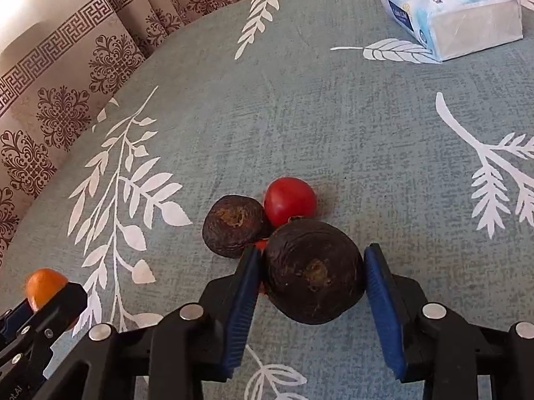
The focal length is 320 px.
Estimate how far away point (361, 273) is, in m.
0.113
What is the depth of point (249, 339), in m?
0.143
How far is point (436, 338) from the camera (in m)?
0.065
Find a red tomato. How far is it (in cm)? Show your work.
Pixel: (291, 200)
Edge pixels: (263, 208), (314, 191)
Size in pixels = sqrt((314 - 263)^2 + (208 - 191)^2) = 54 px
Actual size ≈ 3.0 cm
Depth = focal length * actual size / size in pixels = 320 * 3.0 / 54 = 17.8 cm
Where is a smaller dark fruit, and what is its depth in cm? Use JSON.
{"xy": [235, 226], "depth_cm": 16.7}
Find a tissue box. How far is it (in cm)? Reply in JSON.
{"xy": [452, 14], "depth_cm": 19.5}
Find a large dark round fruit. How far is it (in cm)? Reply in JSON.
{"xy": [314, 272], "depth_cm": 10.8}
